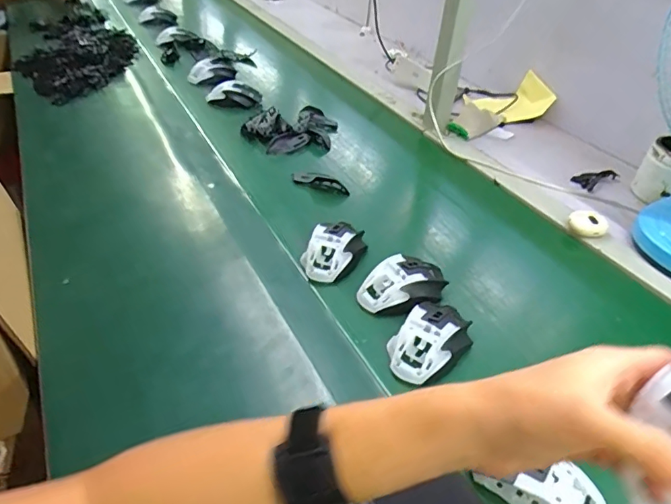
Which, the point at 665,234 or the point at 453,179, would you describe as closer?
the point at 665,234

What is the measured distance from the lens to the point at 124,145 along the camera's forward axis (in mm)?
851

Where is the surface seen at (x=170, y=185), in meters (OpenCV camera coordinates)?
(-0.258, -0.103, 0.763)

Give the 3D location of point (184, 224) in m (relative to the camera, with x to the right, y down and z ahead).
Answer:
(-0.216, -0.040, 0.700)

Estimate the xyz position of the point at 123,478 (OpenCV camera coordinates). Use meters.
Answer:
(-0.119, 0.128, 0.276)

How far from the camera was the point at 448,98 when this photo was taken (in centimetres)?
95.6

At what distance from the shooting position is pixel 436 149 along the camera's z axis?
37.80 inches

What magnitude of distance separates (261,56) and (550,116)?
2.371 feet

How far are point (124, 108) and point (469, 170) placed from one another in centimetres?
68.3

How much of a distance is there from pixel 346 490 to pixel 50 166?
2.771 ft

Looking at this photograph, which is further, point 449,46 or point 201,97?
point 201,97

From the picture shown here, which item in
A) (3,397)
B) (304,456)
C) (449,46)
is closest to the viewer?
(304,456)

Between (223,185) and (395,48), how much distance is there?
0.802 meters

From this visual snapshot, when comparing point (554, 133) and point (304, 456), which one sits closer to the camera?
point (304, 456)

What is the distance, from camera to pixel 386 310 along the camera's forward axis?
22.49 inches

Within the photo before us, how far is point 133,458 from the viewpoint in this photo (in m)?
0.287

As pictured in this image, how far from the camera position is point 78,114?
96.2 centimetres

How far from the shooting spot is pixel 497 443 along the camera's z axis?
258 mm

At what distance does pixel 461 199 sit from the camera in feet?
2.857

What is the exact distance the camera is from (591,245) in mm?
701

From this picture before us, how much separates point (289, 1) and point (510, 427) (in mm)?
1915

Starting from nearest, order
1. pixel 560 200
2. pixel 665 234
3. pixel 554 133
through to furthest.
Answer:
1. pixel 665 234
2. pixel 560 200
3. pixel 554 133

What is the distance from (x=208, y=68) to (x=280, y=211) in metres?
0.540
